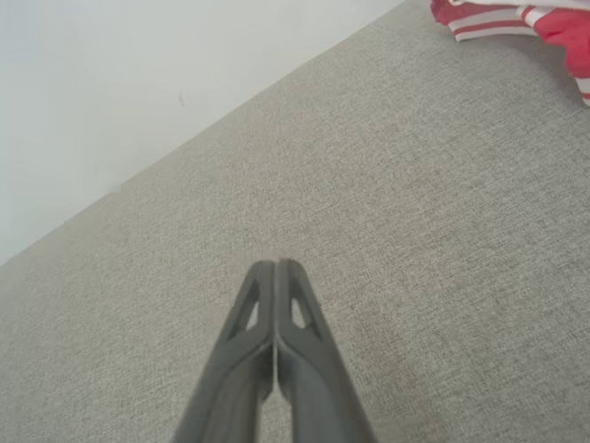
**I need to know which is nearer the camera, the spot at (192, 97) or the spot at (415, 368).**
The spot at (415, 368).

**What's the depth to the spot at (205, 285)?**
0.237 m.

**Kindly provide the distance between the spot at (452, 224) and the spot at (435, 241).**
0.011 m.

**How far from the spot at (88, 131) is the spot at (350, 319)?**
0.554 m.

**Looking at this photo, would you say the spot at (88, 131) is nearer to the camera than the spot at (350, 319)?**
No.

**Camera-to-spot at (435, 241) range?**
0.187 m.

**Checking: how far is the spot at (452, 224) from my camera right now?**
0.188 m.

